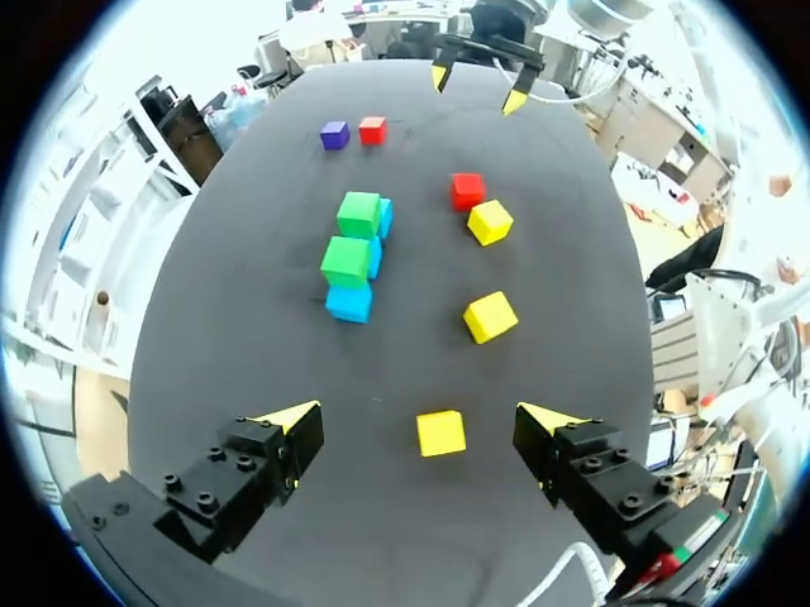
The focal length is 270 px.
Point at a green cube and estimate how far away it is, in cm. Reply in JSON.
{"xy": [344, 266], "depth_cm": 18.9}
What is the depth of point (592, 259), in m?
0.26
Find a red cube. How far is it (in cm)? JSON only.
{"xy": [468, 190], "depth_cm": 25.4}
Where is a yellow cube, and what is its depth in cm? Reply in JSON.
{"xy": [490, 316], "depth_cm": 20.9}
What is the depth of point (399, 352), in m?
0.23
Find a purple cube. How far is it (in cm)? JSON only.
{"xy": [336, 132], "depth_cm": 29.1}
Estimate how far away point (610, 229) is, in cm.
28.1
